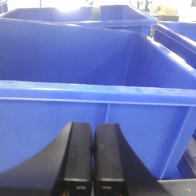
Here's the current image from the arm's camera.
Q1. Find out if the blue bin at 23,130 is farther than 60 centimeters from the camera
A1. no

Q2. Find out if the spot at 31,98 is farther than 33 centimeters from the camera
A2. no

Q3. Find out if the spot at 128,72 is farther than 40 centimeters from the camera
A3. yes

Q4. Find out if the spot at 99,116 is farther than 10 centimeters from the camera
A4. yes

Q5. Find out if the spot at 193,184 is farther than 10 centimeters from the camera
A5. yes

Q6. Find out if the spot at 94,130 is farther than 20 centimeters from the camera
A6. yes

